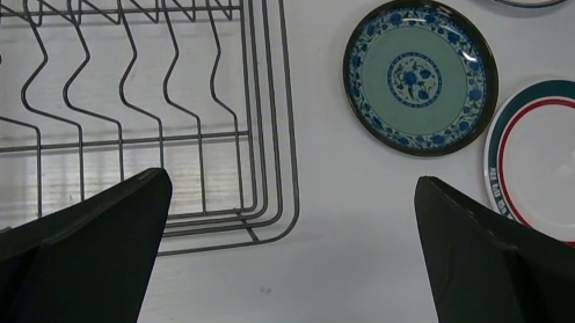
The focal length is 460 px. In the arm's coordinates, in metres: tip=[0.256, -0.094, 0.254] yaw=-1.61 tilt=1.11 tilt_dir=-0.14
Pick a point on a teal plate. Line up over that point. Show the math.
Teal plate: at (420, 67)
Where the gripper would land: (247, 211)
Gap right in the image ≈ 0.157 m
Gap up in the image ≈ 0.135 m
Image right, in the arm's axes = (cos(yaw), sin(yaw)) = (cos(-1.61), sin(-1.61)) = (-0.039, -0.999)
Image up, in the arm's axes = (-sin(yaw), cos(yaw)) = (0.999, -0.039)
Move = gap right × image right + gap up × image up = 0.157 × (-0.039, -0.999) + 0.135 × (0.999, -0.039) = (0.129, -0.162) m
Target = tip + move = (0.256, -0.094) + (0.129, -0.162) = (0.385, -0.256) m
Distance to move = √(0.129² + (-0.162)²) = 0.207 m
Lined up to begin with (within 0.02 m)? 0.207 ≥ 0.02, so no
